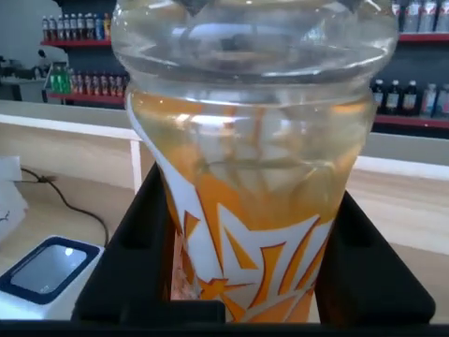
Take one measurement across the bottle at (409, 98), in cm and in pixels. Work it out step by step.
Real size ≈ 16.8 cm
Endpoints: (409, 81), (409, 115)
Size in pixels = 115 - 81 = 34 px
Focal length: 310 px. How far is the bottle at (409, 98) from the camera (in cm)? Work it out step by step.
Depth = focal length · real size / size in pixels = 310 · 16.8 / 34 = 153.2 cm
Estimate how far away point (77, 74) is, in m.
2.223
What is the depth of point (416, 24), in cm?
145.9
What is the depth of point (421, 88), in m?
1.498
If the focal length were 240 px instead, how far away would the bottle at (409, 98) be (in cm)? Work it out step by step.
Depth = focal length · real size / size in pixels = 240 · 16.8 / 34 = 118.6 cm
